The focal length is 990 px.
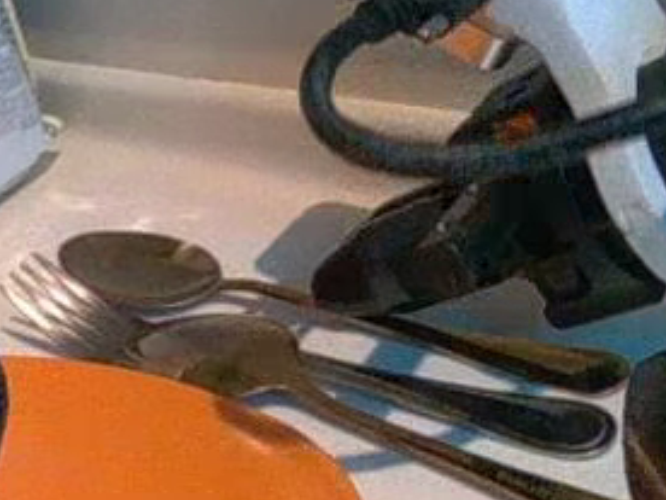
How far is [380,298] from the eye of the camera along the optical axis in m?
0.26

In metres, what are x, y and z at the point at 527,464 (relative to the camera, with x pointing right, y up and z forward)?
(0.045, -0.051, 0.235)

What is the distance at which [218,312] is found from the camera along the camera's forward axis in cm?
31.1

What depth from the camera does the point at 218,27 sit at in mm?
372

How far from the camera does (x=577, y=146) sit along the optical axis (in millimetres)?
181

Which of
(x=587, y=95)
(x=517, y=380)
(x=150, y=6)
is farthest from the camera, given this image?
(x=150, y=6)

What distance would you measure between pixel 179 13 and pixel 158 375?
0.556 feet

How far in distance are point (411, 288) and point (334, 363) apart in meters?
0.04

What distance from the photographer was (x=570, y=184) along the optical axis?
0.704 feet

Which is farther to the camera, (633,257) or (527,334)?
(527,334)

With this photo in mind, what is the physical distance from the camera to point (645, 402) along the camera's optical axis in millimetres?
98

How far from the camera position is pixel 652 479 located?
97mm

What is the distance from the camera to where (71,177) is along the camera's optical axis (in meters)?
0.41

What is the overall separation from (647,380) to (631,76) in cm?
12.2

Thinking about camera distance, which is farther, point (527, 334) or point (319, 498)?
point (527, 334)

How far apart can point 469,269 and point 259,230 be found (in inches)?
5.27

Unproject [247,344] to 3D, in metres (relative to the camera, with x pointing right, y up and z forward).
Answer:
(-0.026, -0.028, 0.288)

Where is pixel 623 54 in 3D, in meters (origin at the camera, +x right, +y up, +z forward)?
(0.058, 0.039, 0.205)

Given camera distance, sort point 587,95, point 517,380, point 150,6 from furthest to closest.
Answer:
point 150,6 > point 517,380 > point 587,95

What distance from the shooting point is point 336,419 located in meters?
0.26

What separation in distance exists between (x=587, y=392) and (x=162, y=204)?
0.614ft

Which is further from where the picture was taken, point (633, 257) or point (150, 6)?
point (150, 6)
